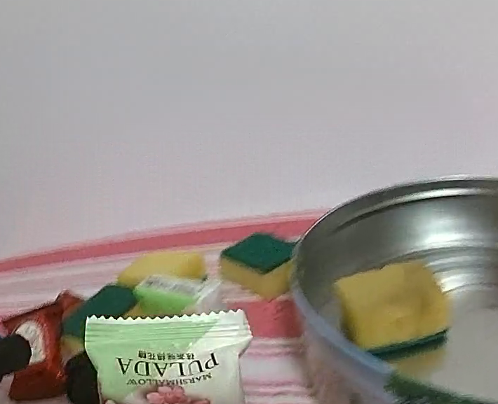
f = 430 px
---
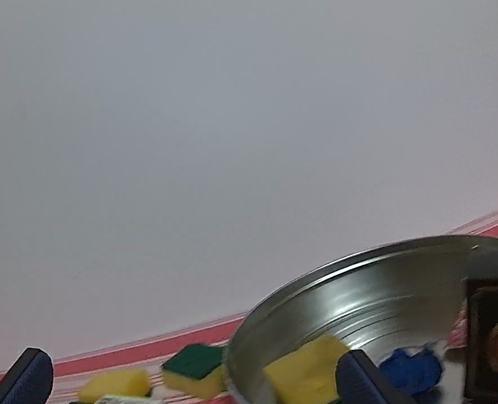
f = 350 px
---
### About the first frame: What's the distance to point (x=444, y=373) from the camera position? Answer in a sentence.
Its depth is about 22.3 centimetres.

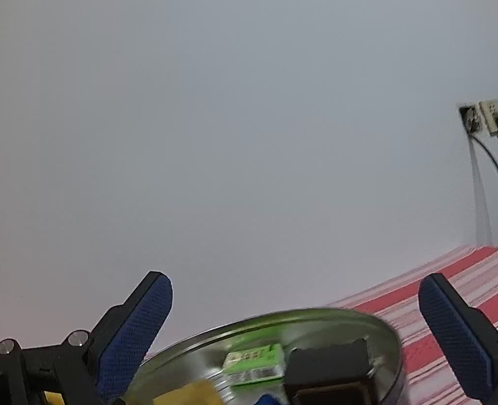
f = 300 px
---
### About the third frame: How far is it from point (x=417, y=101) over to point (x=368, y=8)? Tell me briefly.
About 24.7 centimetres, straight-line.

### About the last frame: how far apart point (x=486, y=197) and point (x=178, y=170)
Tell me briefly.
Around 70.4 centimetres.

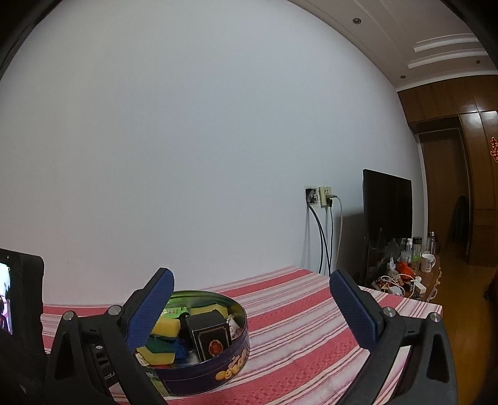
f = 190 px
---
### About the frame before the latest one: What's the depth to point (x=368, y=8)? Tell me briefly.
About 54.8 centimetres.

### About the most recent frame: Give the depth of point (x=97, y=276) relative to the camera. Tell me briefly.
Looks like 37.7 centimetres.

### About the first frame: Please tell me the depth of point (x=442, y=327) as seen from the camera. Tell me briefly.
Approximately 24.4 centimetres.

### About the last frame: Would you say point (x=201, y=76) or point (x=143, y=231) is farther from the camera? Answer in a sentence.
Point (x=201, y=76) is the farther one.

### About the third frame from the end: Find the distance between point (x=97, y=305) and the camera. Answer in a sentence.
It's 46.7 centimetres away.

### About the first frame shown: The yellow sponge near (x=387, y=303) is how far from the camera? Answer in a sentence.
It's about 25.1 centimetres away.

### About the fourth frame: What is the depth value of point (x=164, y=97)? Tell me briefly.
48.8 centimetres, roughly.

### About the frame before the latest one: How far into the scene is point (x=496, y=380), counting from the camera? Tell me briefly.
Depth: 4.6 centimetres.

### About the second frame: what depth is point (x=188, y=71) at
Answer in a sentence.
The camera is 43.2 centimetres from point (x=188, y=71).

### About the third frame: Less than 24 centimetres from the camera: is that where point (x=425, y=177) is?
No.

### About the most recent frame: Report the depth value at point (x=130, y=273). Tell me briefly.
Close to 43.4 centimetres.

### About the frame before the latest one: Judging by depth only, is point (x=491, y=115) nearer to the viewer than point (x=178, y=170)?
No.

